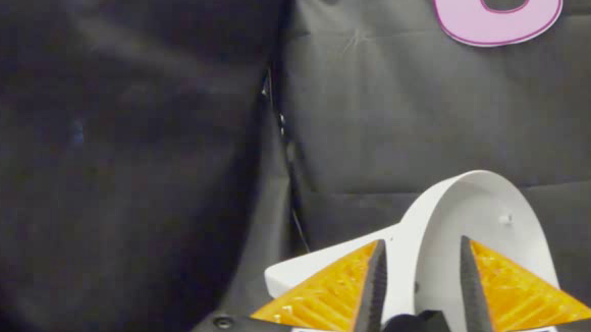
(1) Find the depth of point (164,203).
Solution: 0.434 m
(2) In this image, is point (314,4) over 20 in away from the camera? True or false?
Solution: true
